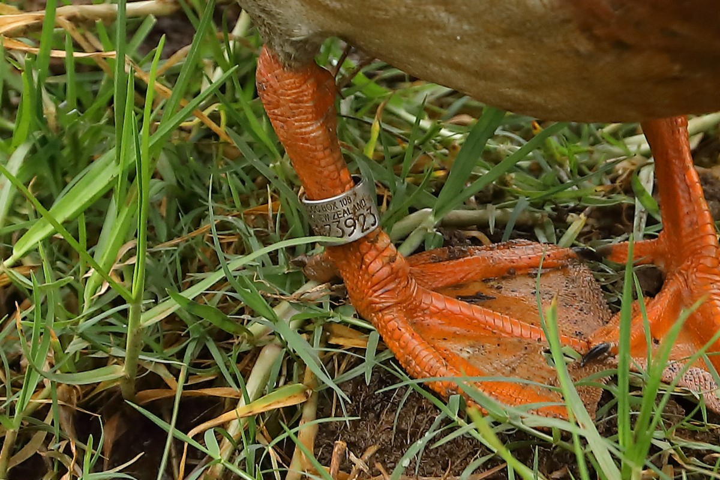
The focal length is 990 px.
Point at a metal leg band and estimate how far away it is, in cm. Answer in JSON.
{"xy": [344, 213], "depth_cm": 18.4}
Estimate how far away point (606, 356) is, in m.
0.178
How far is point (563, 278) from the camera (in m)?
0.198
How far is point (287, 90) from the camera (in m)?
0.179
